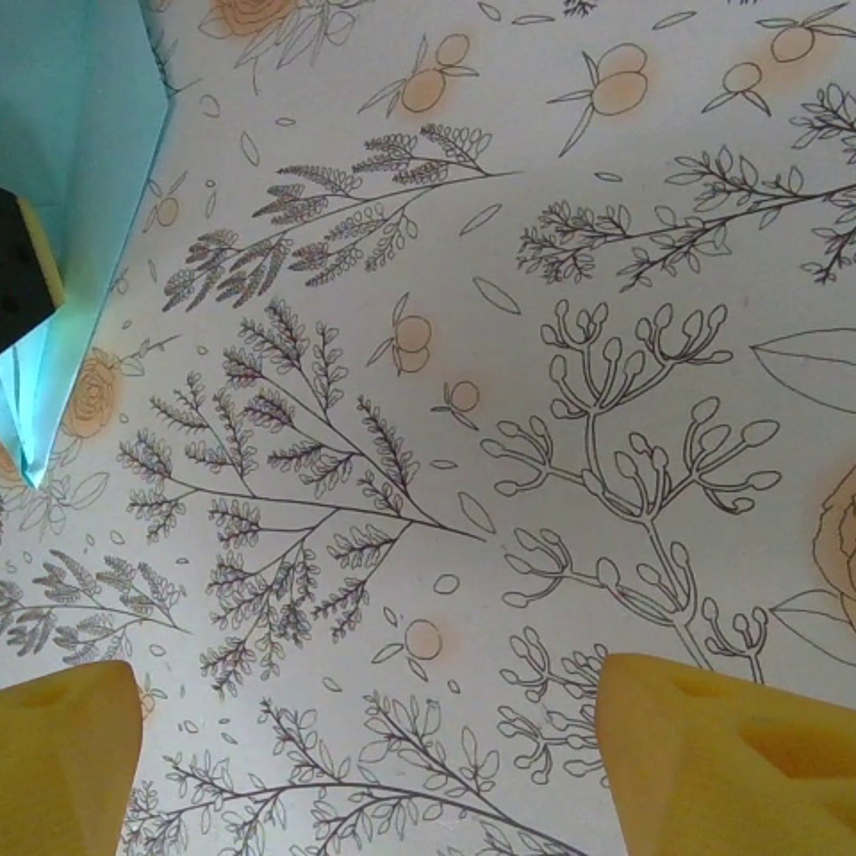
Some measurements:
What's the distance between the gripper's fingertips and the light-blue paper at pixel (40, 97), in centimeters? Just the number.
25
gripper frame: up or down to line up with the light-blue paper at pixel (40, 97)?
up
